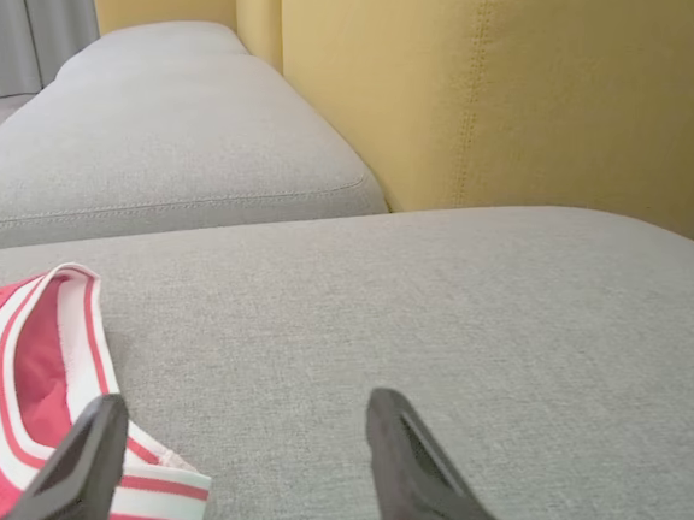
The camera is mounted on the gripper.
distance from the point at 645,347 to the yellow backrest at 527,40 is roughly 367 millimetres
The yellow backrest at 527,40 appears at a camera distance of 595 millimetres.
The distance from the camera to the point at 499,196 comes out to 651 millimetres.
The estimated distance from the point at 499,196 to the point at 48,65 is 3558 millimetres.
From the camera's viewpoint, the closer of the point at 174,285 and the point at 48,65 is the point at 174,285.
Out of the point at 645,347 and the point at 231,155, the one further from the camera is the point at 231,155.
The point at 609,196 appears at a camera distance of 672 millimetres.
